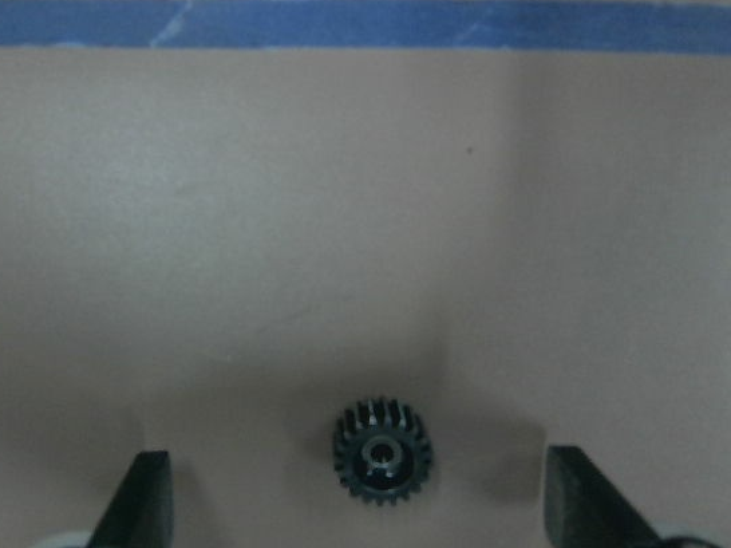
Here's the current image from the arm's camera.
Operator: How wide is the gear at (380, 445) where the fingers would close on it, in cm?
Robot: ~2 cm
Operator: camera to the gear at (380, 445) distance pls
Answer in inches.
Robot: ~5 in
